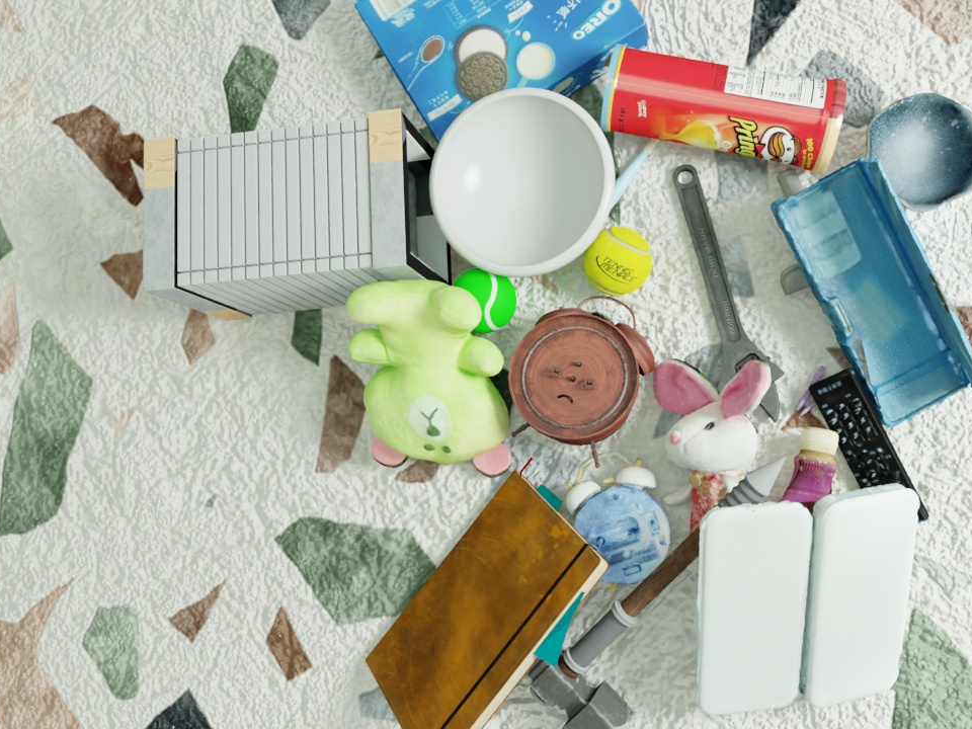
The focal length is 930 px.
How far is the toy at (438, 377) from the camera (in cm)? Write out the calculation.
Edges: (428, 280), (428, 461)
Physical size across the view ≈ 16.8 cm
Size in the image = 461 − 280 = 181 px
Depth = focal length × physical size / size in the image = 930 × 16.8 / 181 = 86.3 cm
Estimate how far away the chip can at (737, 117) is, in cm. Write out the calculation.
Edges: (604, 90), (841, 127)
Physical size across the view ≈ 22.4 cm
Size in the image = √((841 − 604)² + (127 − 90)²) = 240 px
Depth = focal length × physical size / size in the image = 930 × 22.4 / 240 = 86.8 cm
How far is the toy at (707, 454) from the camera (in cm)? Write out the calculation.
Edges: (689, 365), (691, 533)
Physical size across the view ≈ 15.1 cm
Size in the image = √((691 − 689)² + (533 − 365)²) = 168 px
Depth = focal length × physical size / size in the image = 930 × 15.1 / 168 = 83.6 cm
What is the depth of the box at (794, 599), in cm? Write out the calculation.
Edges: (826, 495), (826, 707)
Physical size across the view ≈ 17.6 cm
Size in the image = 707 − 495 = 212 px
Depth = focal length × physical size / size in the image = 930 × 17.6 / 212 = 77.2 cm
